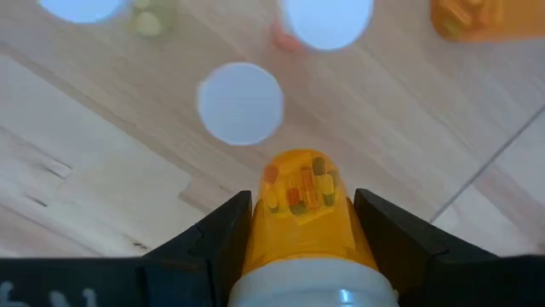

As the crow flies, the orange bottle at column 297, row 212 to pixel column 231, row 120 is 42 mm.
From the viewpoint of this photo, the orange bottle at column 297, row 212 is 86 mm away.
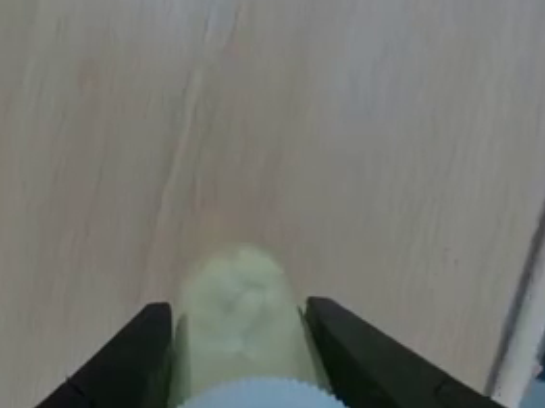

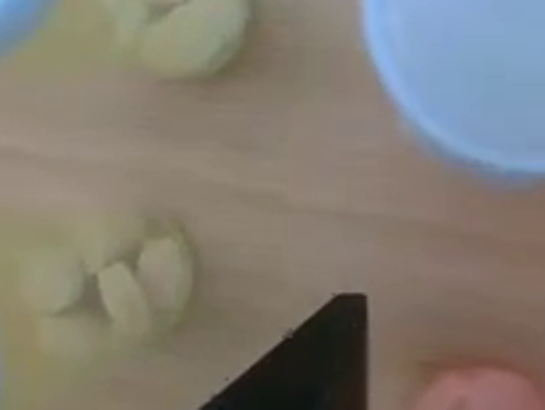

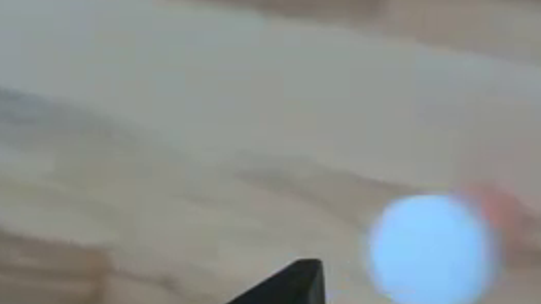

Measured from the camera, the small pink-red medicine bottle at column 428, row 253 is 147 mm away.
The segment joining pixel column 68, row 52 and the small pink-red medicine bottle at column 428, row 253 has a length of 190 mm.
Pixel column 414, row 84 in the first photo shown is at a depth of 215 mm.
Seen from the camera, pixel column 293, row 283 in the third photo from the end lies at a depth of 130 mm.
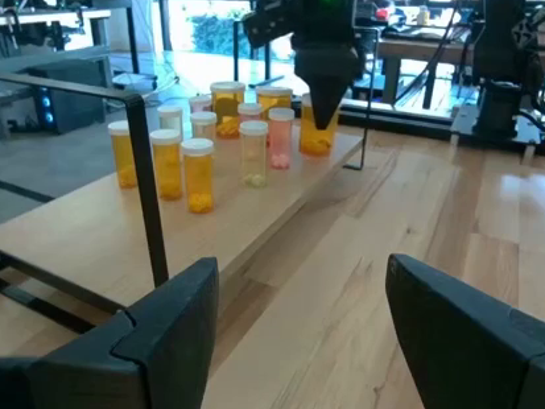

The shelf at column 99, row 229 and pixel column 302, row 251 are 183 mm apart.
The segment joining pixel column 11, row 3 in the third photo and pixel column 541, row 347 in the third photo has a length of 91 mm.
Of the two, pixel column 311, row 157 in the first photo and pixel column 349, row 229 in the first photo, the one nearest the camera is pixel column 349, row 229 in the first photo.
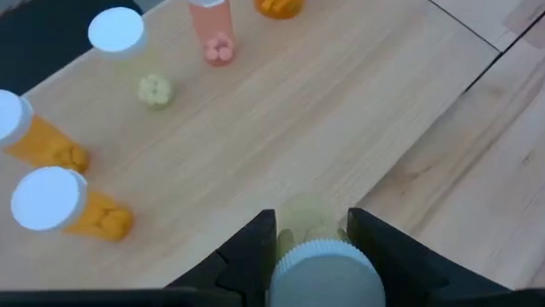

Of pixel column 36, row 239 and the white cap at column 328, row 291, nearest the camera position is the white cap at column 328, row 291.
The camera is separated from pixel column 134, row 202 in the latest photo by 195 mm.
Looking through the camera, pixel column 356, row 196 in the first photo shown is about 102 mm away.
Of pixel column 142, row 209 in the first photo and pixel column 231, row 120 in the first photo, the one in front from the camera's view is pixel column 231, row 120 in the first photo.
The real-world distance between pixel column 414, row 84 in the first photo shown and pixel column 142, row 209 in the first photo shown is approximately 234 mm.
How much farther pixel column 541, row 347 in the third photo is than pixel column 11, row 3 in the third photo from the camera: 51 mm.
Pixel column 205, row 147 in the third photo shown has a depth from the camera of 144 mm.
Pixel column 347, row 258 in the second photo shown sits 133 mm from the camera.
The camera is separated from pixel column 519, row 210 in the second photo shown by 141 mm.
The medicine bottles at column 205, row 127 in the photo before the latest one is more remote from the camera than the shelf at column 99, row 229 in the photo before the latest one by 81 mm.
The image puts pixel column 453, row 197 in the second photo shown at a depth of 137 mm.
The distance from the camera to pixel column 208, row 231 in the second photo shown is 123 mm.
